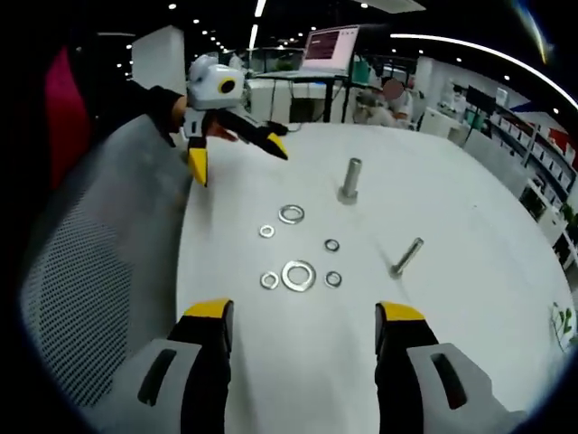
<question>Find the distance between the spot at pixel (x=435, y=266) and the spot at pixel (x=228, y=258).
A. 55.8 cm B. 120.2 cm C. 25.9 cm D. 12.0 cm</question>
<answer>C.</answer>
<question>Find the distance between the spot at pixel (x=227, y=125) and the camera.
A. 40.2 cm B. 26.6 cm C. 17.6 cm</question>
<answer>B.</answer>
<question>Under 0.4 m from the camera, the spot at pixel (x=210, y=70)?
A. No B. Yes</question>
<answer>B.</answer>
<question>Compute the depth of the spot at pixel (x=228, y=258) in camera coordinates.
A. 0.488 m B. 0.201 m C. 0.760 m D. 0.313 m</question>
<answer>B.</answer>
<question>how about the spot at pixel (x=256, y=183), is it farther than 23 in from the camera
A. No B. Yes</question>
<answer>A.</answer>
